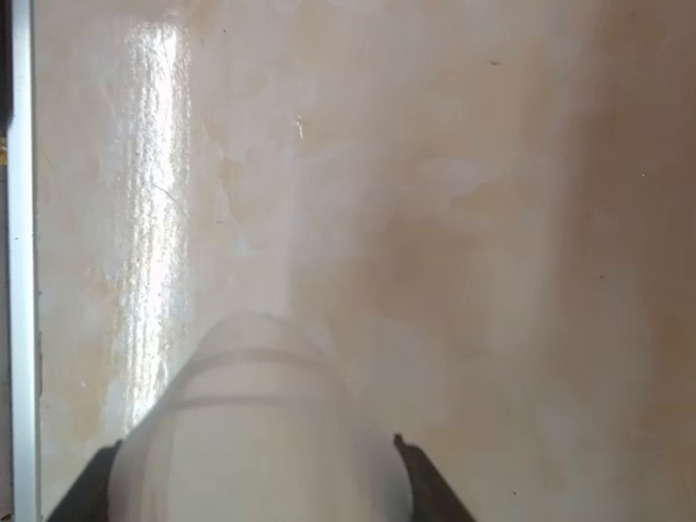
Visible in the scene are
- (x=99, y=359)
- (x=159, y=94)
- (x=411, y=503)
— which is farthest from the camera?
(x=99, y=359)

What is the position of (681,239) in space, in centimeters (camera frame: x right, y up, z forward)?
(8.6, 0.7, 15.7)

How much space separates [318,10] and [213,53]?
31mm

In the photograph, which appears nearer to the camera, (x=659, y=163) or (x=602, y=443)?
(x=659, y=163)

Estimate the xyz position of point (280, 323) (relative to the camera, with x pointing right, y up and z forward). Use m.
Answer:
(-0.022, -0.017, 0.160)

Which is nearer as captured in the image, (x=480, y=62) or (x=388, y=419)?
(x=480, y=62)

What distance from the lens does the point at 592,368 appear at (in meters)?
0.167

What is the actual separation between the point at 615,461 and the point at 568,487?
0.015 m

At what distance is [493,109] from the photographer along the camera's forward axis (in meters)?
0.145

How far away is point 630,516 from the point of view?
0.180 meters

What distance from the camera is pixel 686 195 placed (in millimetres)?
153

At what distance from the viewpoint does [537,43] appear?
0.140m

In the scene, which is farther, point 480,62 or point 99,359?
point 99,359

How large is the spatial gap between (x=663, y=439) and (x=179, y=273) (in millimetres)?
146

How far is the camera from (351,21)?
0.447 feet

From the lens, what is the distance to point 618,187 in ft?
0.500

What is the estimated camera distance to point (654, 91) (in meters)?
0.145

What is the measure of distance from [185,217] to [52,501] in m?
0.111

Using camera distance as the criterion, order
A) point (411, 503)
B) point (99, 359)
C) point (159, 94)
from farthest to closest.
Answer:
1. point (99, 359)
2. point (159, 94)
3. point (411, 503)

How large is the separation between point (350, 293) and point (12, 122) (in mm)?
115

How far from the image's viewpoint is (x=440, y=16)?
0.137m

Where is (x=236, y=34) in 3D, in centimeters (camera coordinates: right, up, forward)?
(-3.1, 6.0, 13.6)

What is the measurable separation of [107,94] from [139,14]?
0.079 feet
